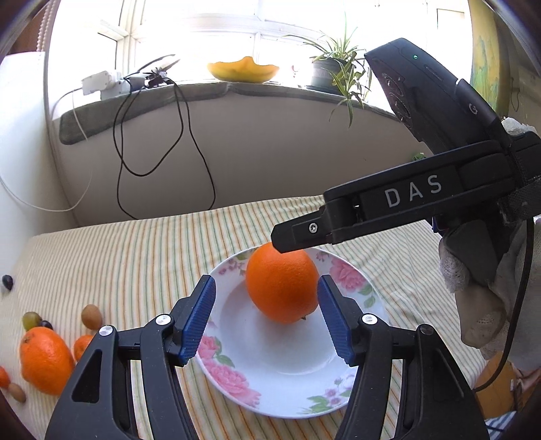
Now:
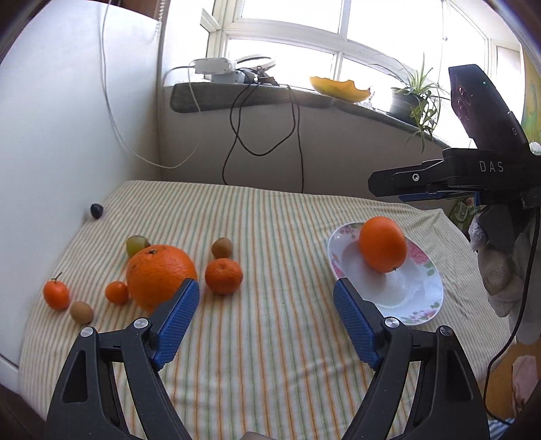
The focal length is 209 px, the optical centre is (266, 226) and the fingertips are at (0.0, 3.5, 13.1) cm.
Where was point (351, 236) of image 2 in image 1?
[240, 273]
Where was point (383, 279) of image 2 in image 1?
[290, 330]
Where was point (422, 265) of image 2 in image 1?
[357, 292]
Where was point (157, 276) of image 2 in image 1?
[32, 366]
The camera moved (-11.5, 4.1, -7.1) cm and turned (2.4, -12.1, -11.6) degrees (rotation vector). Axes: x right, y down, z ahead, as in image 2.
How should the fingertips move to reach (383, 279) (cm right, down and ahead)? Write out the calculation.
Match in image 1: (290, 330)
Lens distortion: noticeable, but triangulation still works here
Corrected for the turn = (290, 330) rotated by (-2.4, 12.1, 11.6) degrees = (313, 353)
Disparity in y = 353 − 279 = 74 px
Pixels from centre = 353 − 226 = 127 px
Depth = (focal length × move down − pixels from centre × move ahead) / disparity = (209 × 4.1 − 127 × (-7.1)) / 74 = (856.9 − (-901.7)) / 74 = 1758.6 / 74 = 23.8 cm
Right of the camera ≈ 15.4 cm
Down from the camera ≈ 7.0 cm
From the fingertips = (right, down, depth) − fingertips = (15.4, 7.0, 23.8) − (0.0, 3.5, 13.1) = (15.4, 3.5, 10.7) cm
Between the fingers? no
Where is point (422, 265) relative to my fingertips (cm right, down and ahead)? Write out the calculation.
Match in image 1: (357, 292)
Lens distortion: noticeable, but triangulation still works here
Corrected for the turn = (357, 292) rotated by (-2.4, 12.1, 11.6) degrees = (398, 335)
Disparity in y = 335 − 265 = 70 px
Pixels from centre = 335 − 226 = 109 px
Depth = (focal length × move down − pixels from centre × move ahead) / disparity = (209 × 4.1 − 109 × (-7.1)) / 70 = (856.9 − (-773.9)) / 70 = 1630.8 / 70 = 23.3 cm
Right of the camera ≈ 22.3 cm
Down from the camera ≈ 5.6 cm
From the fingertips = (right, down, depth) − fingertips = (22.3, 5.6, 23.3) − (0.0, 3.5, 13.1) = (22.3, 2.1, 10.2) cm
Between the fingers? no
